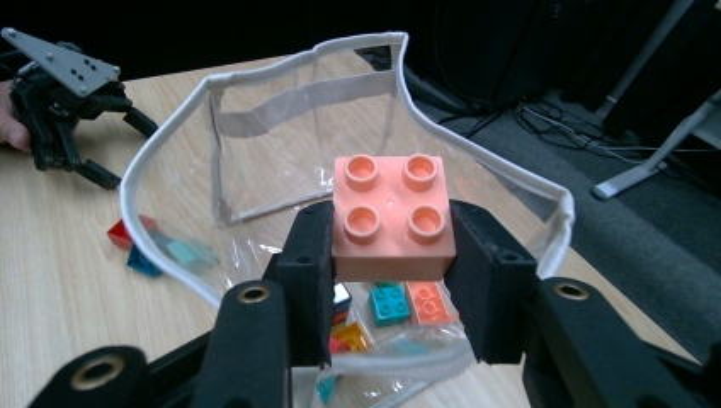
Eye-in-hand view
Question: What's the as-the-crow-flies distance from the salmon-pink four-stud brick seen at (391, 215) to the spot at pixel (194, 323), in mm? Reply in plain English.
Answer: The distance separating the salmon-pink four-stud brick seen at (391, 215) and the spot at pixel (194, 323) is roughly 302 mm.

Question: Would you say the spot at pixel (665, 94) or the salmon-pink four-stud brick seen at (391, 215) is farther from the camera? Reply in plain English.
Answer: Of the spot at pixel (665, 94) and the salmon-pink four-stud brick seen at (391, 215), the more remote from the camera is the spot at pixel (665, 94).

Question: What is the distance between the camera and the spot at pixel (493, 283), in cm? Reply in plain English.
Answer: Looking through the camera, the spot at pixel (493, 283) is about 7.3 cm away.

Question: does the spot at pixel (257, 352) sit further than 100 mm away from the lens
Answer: no

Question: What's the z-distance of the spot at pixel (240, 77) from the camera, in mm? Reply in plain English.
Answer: Looking through the camera, the spot at pixel (240, 77) is about 240 mm away.

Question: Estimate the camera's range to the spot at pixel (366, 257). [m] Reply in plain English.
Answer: From the lens, the spot at pixel (366, 257) is about 0.095 m away.

